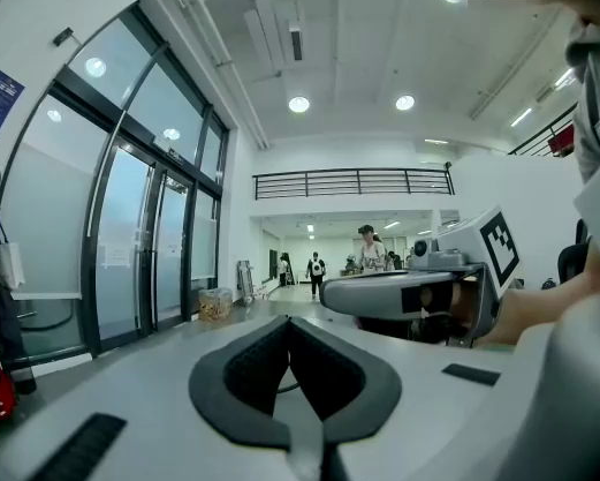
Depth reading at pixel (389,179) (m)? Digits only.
4.77
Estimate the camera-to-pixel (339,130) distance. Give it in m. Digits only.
4.91
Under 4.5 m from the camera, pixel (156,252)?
Yes.
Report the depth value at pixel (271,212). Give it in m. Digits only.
4.85
